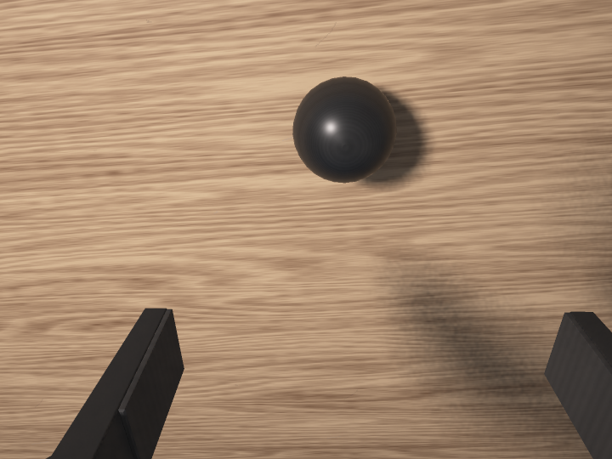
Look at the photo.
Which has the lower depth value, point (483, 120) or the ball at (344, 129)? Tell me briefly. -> The ball at (344, 129) sits closer.
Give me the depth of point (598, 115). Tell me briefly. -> It's about 20cm away.
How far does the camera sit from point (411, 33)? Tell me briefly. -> 18cm.
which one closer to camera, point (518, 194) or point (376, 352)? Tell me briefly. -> Point (518, 194) is nearer the lens.
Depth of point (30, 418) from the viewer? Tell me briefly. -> I'd estimate 32cm.
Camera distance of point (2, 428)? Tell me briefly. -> It's about 32cm away.
